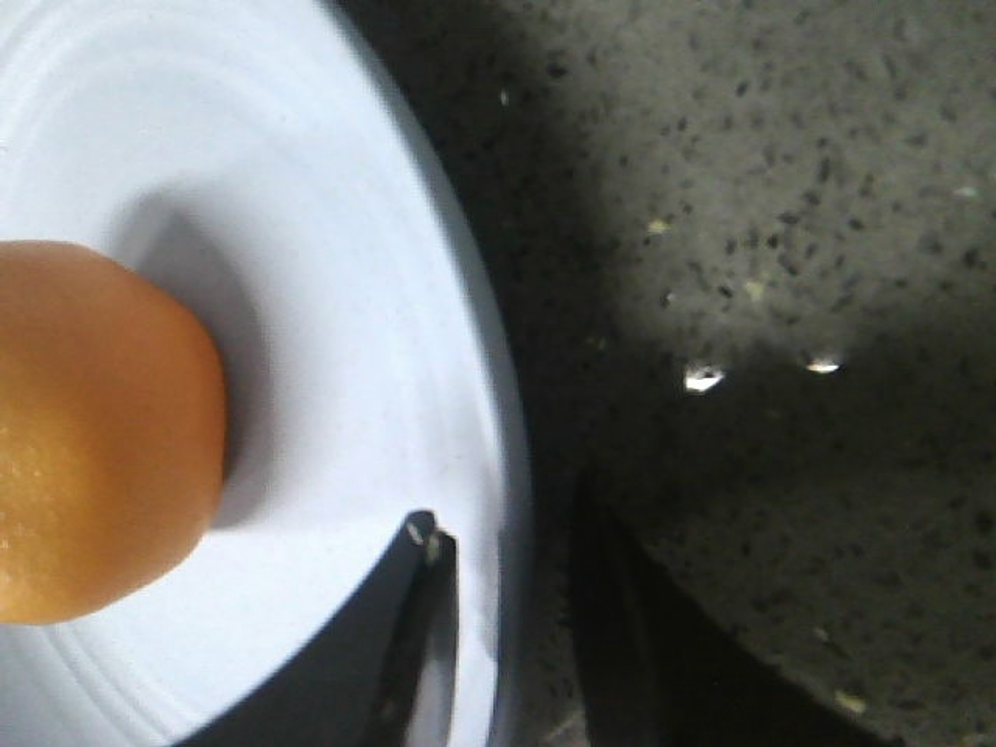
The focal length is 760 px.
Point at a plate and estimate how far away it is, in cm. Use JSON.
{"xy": [226, 143], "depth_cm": 15.4}
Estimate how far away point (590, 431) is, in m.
0.125
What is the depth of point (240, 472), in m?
0.174
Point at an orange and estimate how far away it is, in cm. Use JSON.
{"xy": [112, 389], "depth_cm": 13.6}
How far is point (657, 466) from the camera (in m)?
0.119
